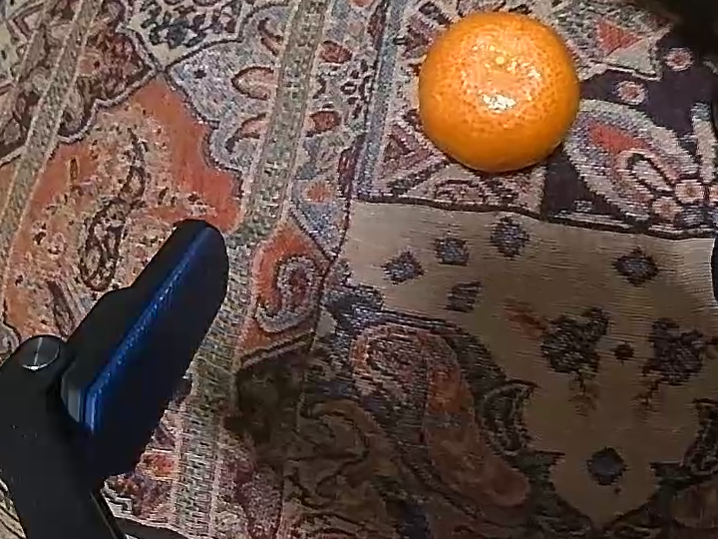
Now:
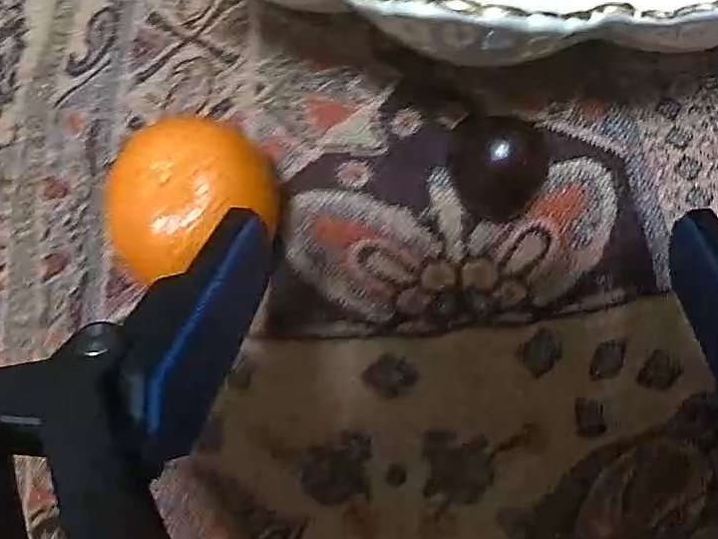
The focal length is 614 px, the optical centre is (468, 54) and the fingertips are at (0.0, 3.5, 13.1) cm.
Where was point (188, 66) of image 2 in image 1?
out of view
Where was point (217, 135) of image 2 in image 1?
[548, 34]
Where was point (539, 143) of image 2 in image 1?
out of view
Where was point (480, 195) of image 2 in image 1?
out of view
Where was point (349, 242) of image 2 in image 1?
[621, 148]
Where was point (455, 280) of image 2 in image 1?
[702, 197]
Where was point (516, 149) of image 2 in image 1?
out of view
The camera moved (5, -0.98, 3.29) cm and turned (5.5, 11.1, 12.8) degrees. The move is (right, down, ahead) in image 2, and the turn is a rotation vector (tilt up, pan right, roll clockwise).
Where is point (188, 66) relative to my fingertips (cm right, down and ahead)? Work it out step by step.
In image 1: out of view, so can't triangulate
Depth by eye ≈ 18.4 cm
Right of the camera ≈ -9.0 cm
Down from the camera ≈ 0.4 cm
From the fingertips = (right, down, depth) − fingertips = (-9.0, 0.4, 18.4) − (0.0, 3.5, 13.1) = (-9.0, -3.1, 5.3) cm
Between the fingers? no
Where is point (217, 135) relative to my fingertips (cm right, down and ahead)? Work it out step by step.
In image 1: (548, 34)
Lens distortion: too large to triangulate
Depth by eye ≈ 13.9 cm
Right of the camera ≈ -6.1 cm
Down from the camera ≈ 1.9 cm
From the fingertips = (right, down, depth) − fingertips = (-6.1, 1.9, 13.9) − (0.0, 3.5, 13.1) = (-6.1, -1.6, 0.8) cm
Between the fingers? no
